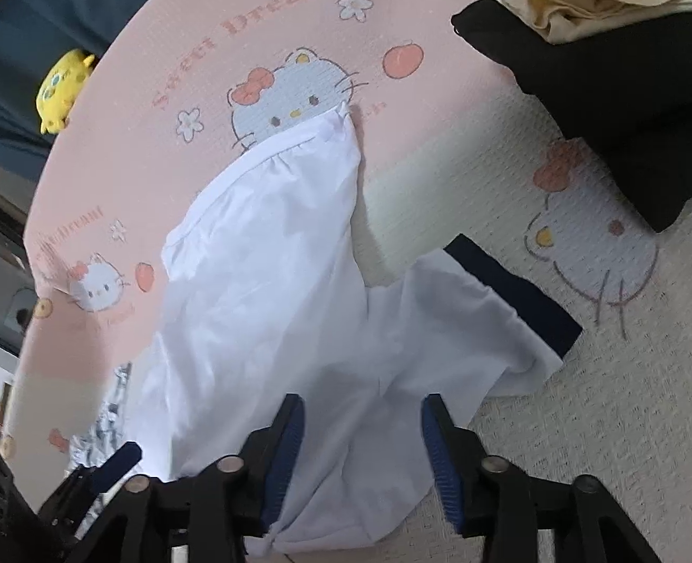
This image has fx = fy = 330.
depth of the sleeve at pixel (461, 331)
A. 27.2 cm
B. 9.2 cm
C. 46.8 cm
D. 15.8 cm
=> D
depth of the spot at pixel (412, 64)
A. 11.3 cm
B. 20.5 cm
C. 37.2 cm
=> C
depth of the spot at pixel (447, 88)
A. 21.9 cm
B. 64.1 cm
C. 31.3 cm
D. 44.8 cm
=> C
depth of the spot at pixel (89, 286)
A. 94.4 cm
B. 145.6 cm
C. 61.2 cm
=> C
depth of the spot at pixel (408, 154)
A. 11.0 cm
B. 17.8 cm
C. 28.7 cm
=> C
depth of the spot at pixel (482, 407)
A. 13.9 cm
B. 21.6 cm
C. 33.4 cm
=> A
